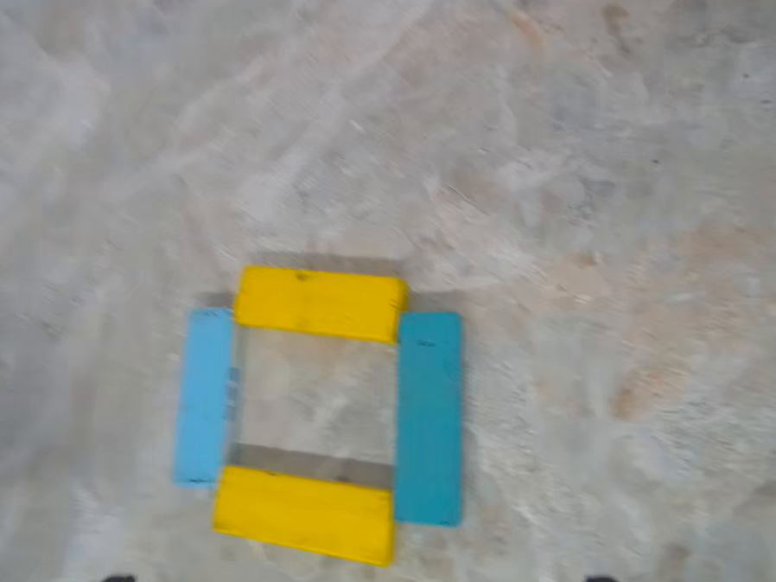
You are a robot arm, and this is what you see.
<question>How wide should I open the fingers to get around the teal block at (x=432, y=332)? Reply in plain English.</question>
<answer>Maybe 0.029 m.</answer>
